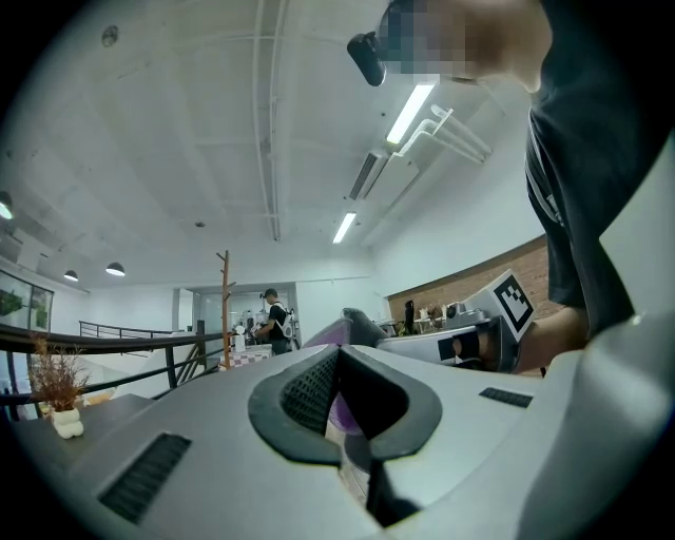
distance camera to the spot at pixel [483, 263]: 205.8cm
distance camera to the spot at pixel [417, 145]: 192.8cm
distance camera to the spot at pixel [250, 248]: 405.2cm
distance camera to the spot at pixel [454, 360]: 12.3cm
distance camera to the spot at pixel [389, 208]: 341.2cm
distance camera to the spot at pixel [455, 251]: 249.3cm
